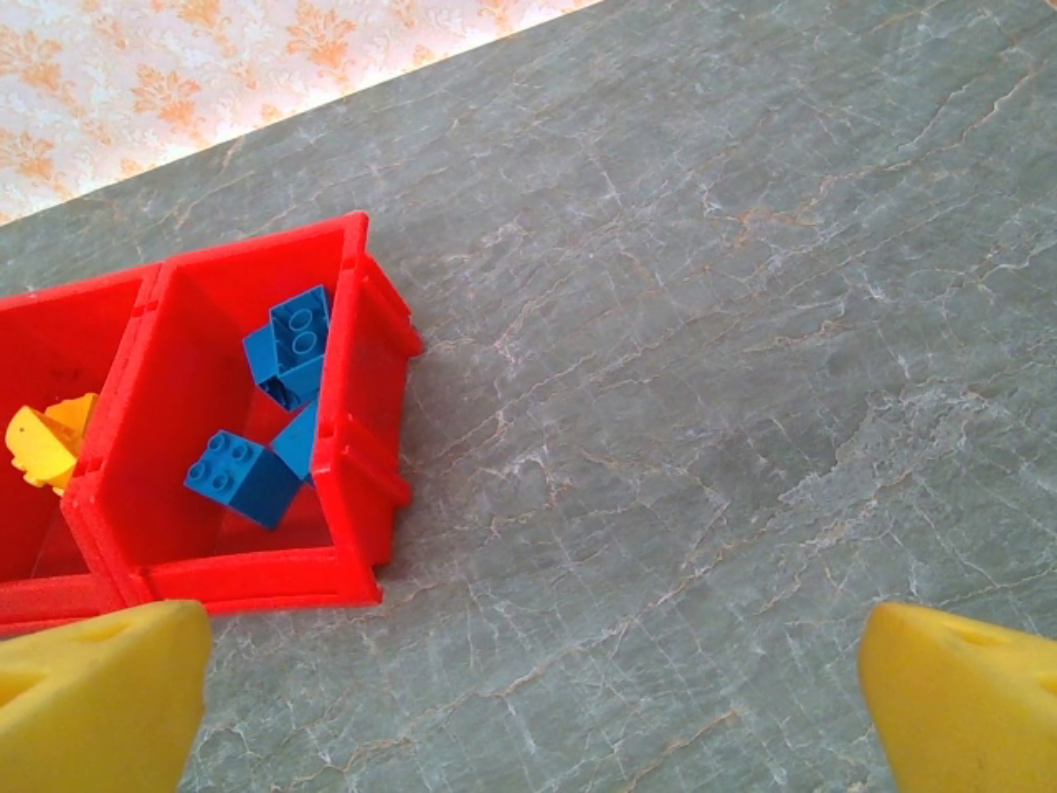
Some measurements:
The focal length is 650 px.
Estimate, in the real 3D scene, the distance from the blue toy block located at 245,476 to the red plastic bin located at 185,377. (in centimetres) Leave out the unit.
6.9

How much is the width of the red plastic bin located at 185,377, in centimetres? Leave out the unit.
13.0

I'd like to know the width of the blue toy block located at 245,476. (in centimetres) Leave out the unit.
3.2

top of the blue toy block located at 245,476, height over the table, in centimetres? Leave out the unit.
4.6

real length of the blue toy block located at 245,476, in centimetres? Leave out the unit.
4.7

